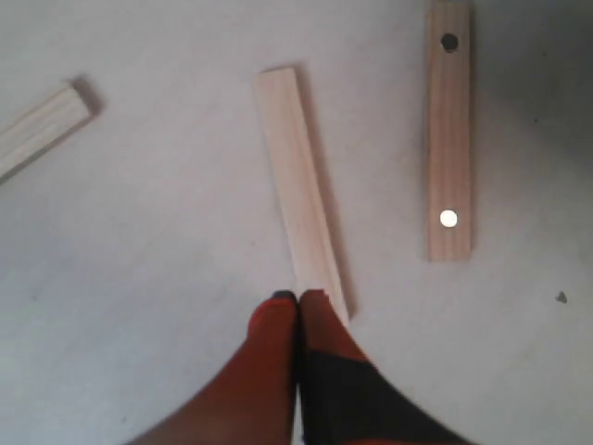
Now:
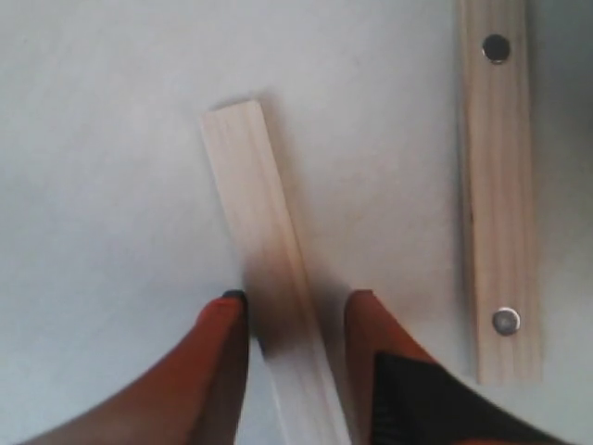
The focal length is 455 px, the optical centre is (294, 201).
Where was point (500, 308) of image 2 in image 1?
[445, 210]
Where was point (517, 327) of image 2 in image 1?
[455, 224]
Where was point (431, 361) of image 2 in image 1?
on the gripper
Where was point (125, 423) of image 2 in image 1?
on the gripper
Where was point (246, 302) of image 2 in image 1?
on the gripper
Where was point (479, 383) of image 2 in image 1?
[430, 260]
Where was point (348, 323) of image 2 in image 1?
on the gripper
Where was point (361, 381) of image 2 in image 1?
on the gripper
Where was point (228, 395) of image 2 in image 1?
on the gripper
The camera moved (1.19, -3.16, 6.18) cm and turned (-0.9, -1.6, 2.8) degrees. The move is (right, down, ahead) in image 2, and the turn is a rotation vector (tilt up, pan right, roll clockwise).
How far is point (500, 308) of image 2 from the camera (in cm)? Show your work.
Same point in image 1: (445, 210)
Lens distortion: small
Corrected for the turn = (445, 210) rotated by (0.9, 1.6, -2.8) degrees = (459, 195)
Shift in y = 195 - 308 = -113 px
Pixels from centre = 195 - 201 = -6 px
Depth = (focal length × move down - pixels from centre × move ahead) / shift = (455 × (-3.16) - (-6) × 6.18) / (-113) = (-1437.8 - (-37.08)) / (-113) = -1400.72 / (-113) = 12.4 cm
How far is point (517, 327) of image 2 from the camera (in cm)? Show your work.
Same point in image 1: (455, 224)
Lens distortion: small
Corrected for the turn = (455, 224) rotated by (0.9, 1.6, -2.8) degrees = (470, 209)
Shift in y = 209 - 327 = -118 px
Pixels from centre = 209 - 201 = 8 px
Depth = (focal length × move down - pixels from centre × move ahead) / shift = (455 × (-3.16) - 8 × 6.18) / (-118) = (-1437.8 - 49.44) / (-118) = -1487.24 / (-118) = 12.6 cm
